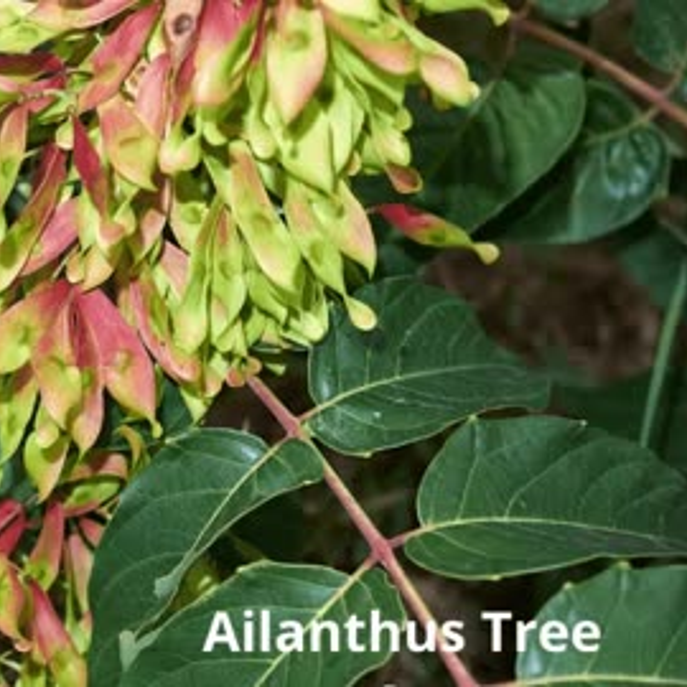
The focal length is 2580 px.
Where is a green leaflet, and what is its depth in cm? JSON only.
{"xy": [410, 370], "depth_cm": 85.3}
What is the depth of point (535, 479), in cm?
81.1
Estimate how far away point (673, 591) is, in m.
0.763
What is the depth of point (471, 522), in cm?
81.2
